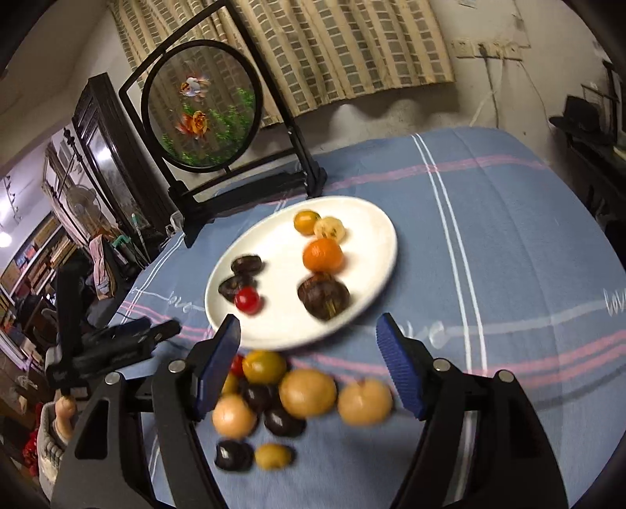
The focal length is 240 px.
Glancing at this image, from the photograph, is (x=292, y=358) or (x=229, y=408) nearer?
(x=229, y=408)

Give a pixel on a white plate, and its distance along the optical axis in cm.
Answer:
(351,222), 33.1 cm

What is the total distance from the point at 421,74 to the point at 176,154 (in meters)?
0.836

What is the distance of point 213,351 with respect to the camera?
79 mm

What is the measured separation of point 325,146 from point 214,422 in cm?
111.3

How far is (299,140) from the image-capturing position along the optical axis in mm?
407

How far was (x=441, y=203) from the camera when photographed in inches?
11.18

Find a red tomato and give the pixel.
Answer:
[247, 299]

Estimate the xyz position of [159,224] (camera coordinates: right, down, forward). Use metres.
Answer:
(-1.053, -0.218, 1.436)

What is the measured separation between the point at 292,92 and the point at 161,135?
0.569m

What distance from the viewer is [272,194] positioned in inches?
19.60

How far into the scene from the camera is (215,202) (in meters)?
0.548

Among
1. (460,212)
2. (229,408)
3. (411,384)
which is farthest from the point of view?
(460,212)

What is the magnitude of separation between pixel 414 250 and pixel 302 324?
0.149m

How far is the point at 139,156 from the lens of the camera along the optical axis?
1234 mm

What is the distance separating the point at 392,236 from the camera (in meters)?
0.249

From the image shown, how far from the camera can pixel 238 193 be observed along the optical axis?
51.6 centimetres

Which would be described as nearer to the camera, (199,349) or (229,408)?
(199,349)

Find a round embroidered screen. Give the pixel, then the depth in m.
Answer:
[201, 105], 0.376 m

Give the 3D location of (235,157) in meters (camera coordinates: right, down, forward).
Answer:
(-0.154, -0.201, 0.449)
